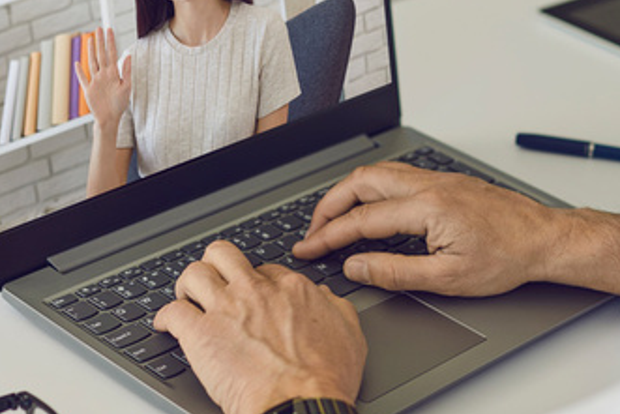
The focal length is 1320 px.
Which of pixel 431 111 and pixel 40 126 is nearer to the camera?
pixel 40 126

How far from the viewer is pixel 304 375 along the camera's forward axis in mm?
884

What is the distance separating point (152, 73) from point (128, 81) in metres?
0.02

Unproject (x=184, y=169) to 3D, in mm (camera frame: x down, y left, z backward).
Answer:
(-31, 103, -1102)

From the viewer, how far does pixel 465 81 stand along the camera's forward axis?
137 cm

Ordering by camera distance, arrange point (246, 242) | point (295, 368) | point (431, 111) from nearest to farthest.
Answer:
point (295, 368) → point (246, 242) → point (431, 111)

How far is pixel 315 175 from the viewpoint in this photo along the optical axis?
1.17m

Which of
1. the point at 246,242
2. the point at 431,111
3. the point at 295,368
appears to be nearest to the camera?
the point at 295,368

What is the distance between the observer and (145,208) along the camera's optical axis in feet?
3.58

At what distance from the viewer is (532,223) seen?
1033 millimetres

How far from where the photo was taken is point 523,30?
147 cm

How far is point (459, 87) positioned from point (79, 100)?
483 millimetres

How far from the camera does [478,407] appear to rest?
0.92m

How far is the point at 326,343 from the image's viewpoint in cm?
92

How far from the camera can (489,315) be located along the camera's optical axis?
100cm

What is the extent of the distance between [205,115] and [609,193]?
0.37 m

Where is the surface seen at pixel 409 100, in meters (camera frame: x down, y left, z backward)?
(-0.11, -0.10, -1.33)

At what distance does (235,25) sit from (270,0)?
0.12 ft

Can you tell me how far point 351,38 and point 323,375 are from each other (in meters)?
0.38

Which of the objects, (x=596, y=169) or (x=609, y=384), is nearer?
(x=609, y=384)

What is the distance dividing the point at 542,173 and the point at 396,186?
0.65 ft

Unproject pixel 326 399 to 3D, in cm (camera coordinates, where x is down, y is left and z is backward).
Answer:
(12, -1, -86)
